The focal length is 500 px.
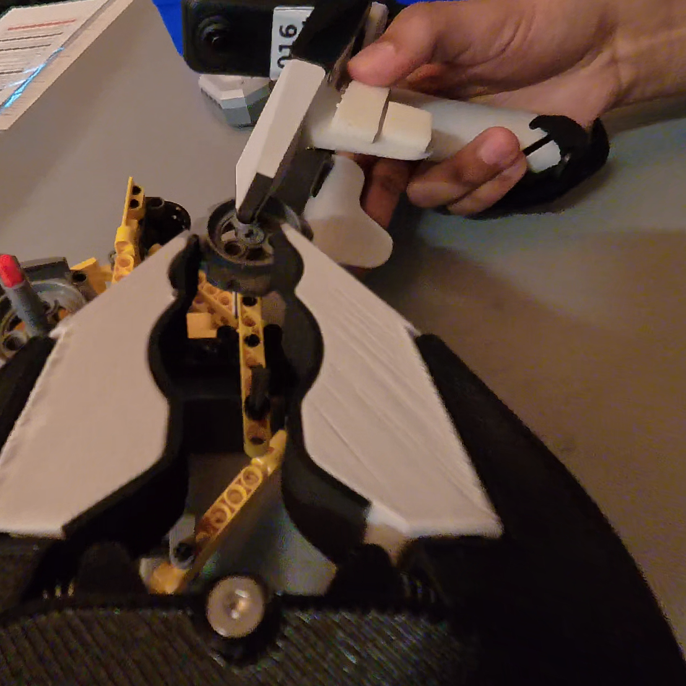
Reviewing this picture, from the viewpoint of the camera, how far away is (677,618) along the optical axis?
187 mm

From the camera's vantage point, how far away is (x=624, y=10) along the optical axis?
225mm

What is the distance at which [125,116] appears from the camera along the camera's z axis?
384mm

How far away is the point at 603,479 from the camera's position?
20.9 centimetres

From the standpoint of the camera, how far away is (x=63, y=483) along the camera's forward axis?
0.064 metres

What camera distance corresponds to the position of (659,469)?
210mm

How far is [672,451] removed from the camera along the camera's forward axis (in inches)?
8.40

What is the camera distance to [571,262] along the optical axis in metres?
0.262

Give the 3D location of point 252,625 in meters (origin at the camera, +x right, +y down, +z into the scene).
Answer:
(-0.011, 0.029, 0.055)

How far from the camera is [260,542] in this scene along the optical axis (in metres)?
0.201
